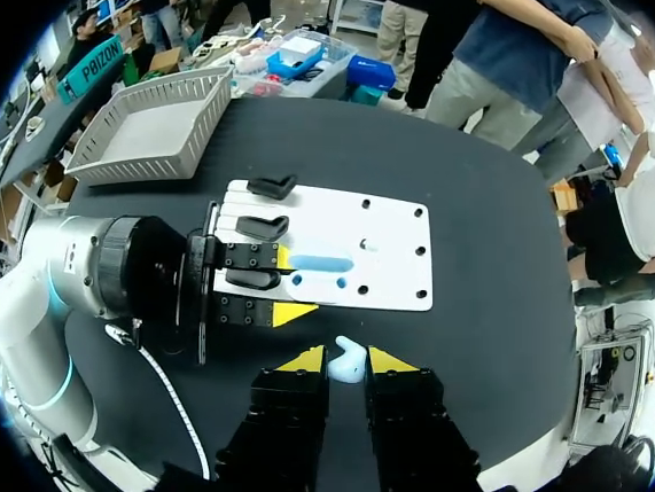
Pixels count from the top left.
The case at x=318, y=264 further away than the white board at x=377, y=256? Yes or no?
no

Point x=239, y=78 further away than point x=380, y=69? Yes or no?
no

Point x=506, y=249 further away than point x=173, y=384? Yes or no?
yes

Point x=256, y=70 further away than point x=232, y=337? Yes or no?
yes

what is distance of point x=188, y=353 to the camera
25.2 centimeters

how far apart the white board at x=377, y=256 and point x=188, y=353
28.2 centimeters

